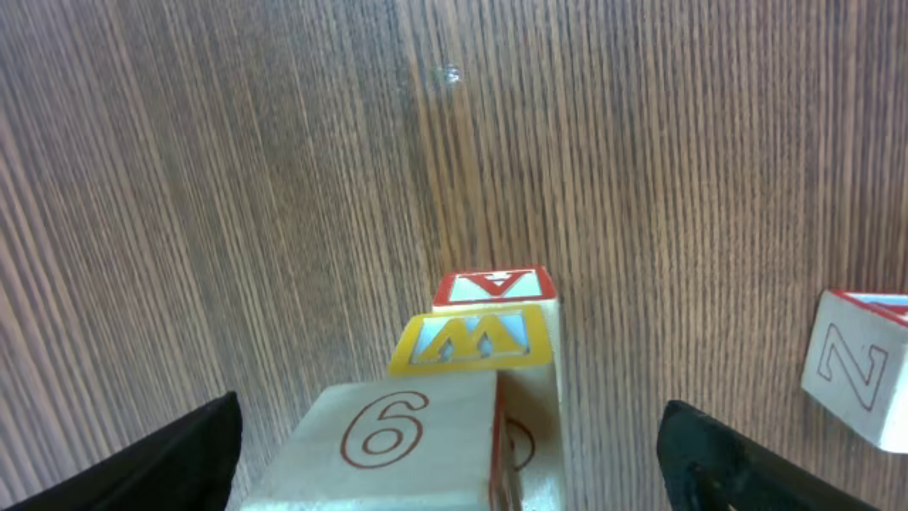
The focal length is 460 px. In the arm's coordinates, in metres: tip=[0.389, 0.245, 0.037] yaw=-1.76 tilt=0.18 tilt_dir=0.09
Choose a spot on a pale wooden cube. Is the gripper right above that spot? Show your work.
Pale wooden cube: at (856, 374)
Going straight down, the gripper lands at: (458, 327)
Error right in the picture ≈ 0.101 m
Error up in the picture ≈ 0.000 m
Picture right, in the arm's axes = (cos(yaw), sin(yaw)) = (cos(-1.76), sin(-1.76)) = (-0.188, -0.982)
Picture up, in the arm's axes = (-sin(yaw), cos(yaw)) = (0.982, -0.188)
Move = error right × picture right + error up × picture up = 0.101 × (-0.188, -0.982) + 0.000 × (0.982, -0.188) = (-0.019, -0.099) m
New position = tip + move = (0.389, 0.245) + (-0.019, -0.099) = (0.370, 0.146) m
Length of the move = √((-0.019)² + (-0.099)²) = 0.101 m
Lined up (within 0.02 m)? 0.101 ≥ 0.02, so no
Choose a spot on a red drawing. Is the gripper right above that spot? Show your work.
Red drawing: at (383, 454)
Going straight down, the gripper lands at: (458, 327)
Error right in the picture ≈ -0.008 m
Error up in the picture ≈ 0.014 m (measured in the arm's xy plane; from this camera angle, the point appears below the landing spot)
Picture right, in the arm's axes = (cos(yaw), sin(yaw)) = (cos(-1.76), sin(-1.76)) = (-0.188, -0.982)
Picture up, in the arm's axes = (-sin(yaw), cos(yaw)) = (0.982, -0.188)
Move = error right × picture right + error up × picture up = -0.008 × (-0.188, -0.982) + 0.014 × (0.982, -0.188) = (0.015, 0.005) m
New position = tip + move = (0.389, 0.245) + (0.015, 0.005) = (0.404, 0.250) m
Length of the move = √(0.015² + 0.005²) = 0.016 m
Lined up (within 0.02 m)? 0.016 < 0.02, so yes
